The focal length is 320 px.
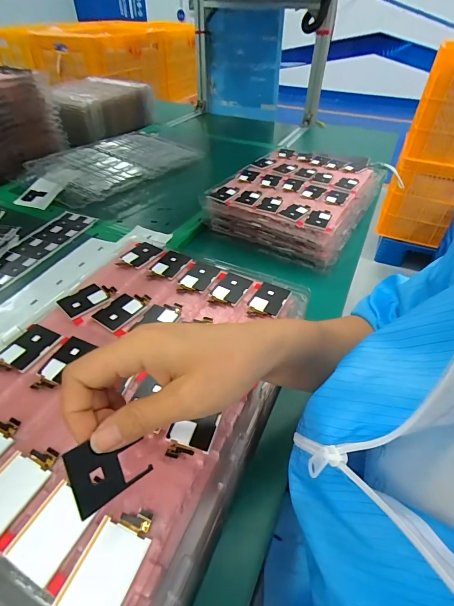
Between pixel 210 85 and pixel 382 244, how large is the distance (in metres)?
1.070

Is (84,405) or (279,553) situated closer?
(84,405)

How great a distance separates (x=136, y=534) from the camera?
0.655 ft

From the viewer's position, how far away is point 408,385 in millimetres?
170

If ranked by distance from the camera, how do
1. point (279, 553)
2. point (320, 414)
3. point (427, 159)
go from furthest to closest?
1. point (427, 159)
2. point (279, 553)
3. point (320, 414)

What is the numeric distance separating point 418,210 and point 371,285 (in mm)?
435

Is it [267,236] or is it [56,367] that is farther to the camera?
[267,236]

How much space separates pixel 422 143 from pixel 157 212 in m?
1.200

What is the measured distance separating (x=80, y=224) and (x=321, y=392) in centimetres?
54.2

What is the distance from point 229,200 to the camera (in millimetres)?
561

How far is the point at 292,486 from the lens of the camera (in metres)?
0.224

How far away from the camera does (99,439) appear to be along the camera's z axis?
0.564ft

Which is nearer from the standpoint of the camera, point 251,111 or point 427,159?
point 251,111

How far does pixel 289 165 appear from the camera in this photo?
0.673 meters

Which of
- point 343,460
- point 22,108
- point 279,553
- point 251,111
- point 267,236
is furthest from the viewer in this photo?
point 251,111

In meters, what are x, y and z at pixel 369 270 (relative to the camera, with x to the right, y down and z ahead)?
(0.774, -0.176, 1.744)

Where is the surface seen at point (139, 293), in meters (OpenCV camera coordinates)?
(-0.101, -0.011, 0.370)

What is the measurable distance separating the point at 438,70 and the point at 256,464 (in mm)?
1419

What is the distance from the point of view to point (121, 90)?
0.960 m

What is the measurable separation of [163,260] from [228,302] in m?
0.110

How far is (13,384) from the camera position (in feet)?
0.898

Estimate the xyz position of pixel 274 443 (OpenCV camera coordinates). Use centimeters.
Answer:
(5.0, 14.8, 33.9)

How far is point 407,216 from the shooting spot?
146.7cm
